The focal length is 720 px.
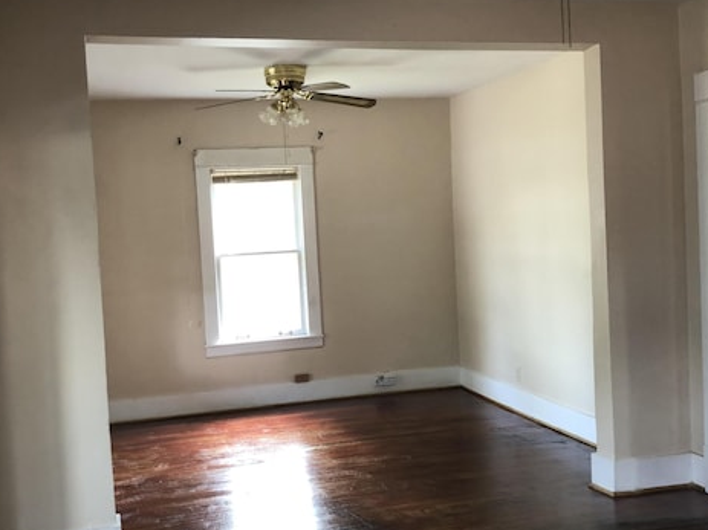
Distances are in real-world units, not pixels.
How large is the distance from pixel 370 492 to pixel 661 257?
77.8 inches

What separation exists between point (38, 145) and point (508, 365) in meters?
4.03

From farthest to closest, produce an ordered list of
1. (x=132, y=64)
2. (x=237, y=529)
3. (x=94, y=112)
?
(x=94, y=112)
(x=132, y=64)
(x=237, y=529)

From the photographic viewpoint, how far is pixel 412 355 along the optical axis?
6.42 meters

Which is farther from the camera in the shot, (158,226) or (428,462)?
(158,226)

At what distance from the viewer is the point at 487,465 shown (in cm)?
439

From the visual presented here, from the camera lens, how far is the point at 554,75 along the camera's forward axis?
4936 millimetres

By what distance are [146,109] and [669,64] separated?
376 centimetres

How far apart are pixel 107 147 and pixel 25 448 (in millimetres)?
3165

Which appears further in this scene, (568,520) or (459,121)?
(459,121)

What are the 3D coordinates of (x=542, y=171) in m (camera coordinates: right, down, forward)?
(1.32, -0.66, 5.17)

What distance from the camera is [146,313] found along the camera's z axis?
5719 millimetres

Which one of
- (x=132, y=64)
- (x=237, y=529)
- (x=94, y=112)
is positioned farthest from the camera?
(x=94, y=112)

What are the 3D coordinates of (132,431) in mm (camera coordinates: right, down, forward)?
(-1683, 1266, 5370)

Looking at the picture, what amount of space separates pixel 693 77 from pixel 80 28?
2.96 metres

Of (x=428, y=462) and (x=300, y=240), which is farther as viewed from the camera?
(x=300, y=240)

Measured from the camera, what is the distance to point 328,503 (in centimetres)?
380

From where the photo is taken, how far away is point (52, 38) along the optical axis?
2962 millimetres

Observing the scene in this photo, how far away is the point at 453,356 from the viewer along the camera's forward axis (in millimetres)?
6542

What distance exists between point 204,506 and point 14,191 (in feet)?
6.29

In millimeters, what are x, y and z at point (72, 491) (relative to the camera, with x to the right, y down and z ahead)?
(-1209, 973, 3025)

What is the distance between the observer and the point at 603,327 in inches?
149

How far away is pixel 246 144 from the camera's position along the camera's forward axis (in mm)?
5895
